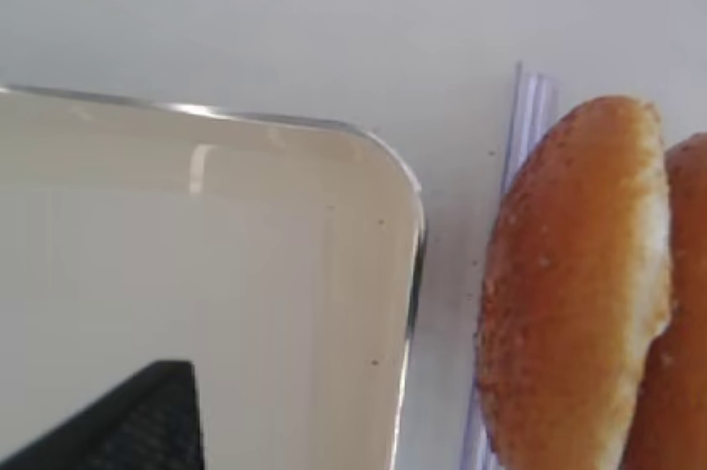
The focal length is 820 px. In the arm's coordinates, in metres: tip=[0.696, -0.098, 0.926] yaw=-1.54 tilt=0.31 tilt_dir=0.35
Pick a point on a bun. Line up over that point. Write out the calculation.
Bun: pixel (576, 287)
Where the gripper would land: (479, 347)
Offset right in the image ~ 0.019 m
Offset up in the image ~ 0.015 m
Image right, in the arm's axes = (cos(yaw), sin(yaw)) = (cos(-1.54), sin(-1.54)) = (0.031, -1.000)
Image up, in the arm's axes = (-sin(yaw), cos(yaw)) = (1.000, 0.031)
Move = offset right * image right + offset up * image up = 0.019 * (0.031, -1.000) + 0.015 * (1.000, 0.031) = (0.016, -0.019) m
Target = tip + move = (0.696, -0.098) + (0.016, -0.019) = (0.712, -0.117) m
Distance to move = sqrt(0.016**2 + (-0.019)**2) = 0.025 m
Lined up before the move (within 0.02 m)? 0.025 >= 0.02, so no
